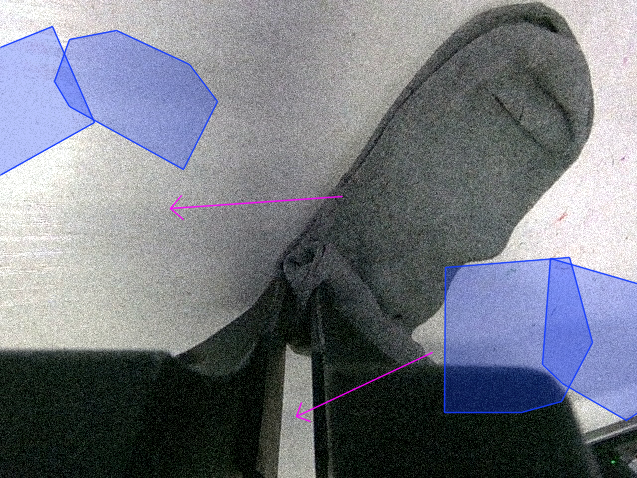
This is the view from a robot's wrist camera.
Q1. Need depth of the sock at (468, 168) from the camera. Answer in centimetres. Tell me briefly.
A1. It's 15.8 cm away.

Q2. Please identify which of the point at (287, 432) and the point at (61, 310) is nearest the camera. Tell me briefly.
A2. The point at (61, 310) is nearer.

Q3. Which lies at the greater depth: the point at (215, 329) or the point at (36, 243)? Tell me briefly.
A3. The point at (215, 329) is deeper.

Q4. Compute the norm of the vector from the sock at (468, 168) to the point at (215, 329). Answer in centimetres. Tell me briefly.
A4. That's roughly 12.2 cm.

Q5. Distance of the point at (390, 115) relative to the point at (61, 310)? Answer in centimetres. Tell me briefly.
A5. It comes to 13.2 cm.

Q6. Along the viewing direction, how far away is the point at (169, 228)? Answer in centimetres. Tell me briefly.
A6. Estimated at 13.0 cm.

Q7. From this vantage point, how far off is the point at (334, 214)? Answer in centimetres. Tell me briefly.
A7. Around 14.8 cm.

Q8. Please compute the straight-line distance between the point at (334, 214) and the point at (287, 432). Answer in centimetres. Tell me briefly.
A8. Somewhere around 13.3 cm.

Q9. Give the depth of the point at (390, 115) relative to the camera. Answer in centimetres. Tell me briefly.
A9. 13.8 cm from the camera.

